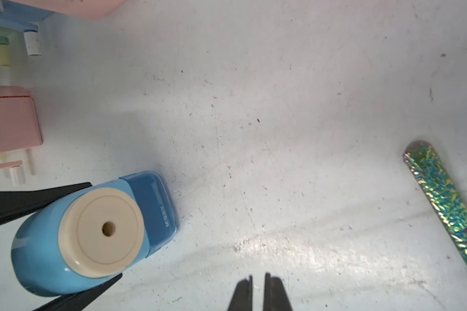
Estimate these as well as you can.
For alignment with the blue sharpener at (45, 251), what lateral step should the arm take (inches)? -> The lateral offset of the blue sharpener from the gripper fingertips is 4.3 inches left.
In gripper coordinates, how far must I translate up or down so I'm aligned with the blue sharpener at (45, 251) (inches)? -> For the arm to point straight at the blue sharpener at (45, 251), its up/down shift in the tool frame is 1.0 inches down.
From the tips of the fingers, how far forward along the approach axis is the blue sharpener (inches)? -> Depth-wise, along the approach, the blue sharpener lies in front of the fingers by 1.5 inches.
